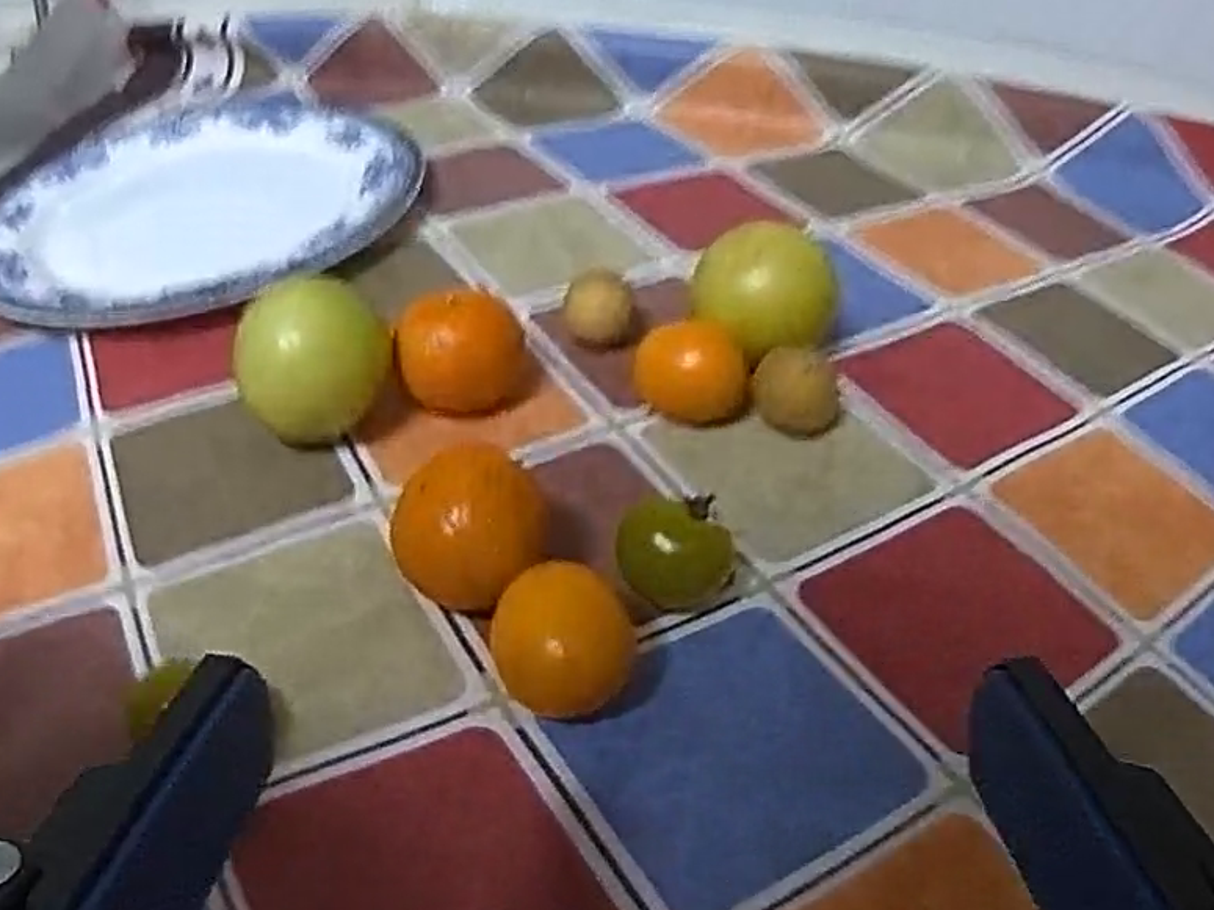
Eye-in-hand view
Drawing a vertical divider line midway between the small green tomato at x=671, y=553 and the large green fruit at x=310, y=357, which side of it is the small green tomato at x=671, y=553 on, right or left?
Right.
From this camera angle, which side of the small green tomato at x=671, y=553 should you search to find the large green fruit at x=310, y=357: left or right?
Left.
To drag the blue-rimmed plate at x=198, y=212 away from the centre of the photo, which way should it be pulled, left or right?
Left.
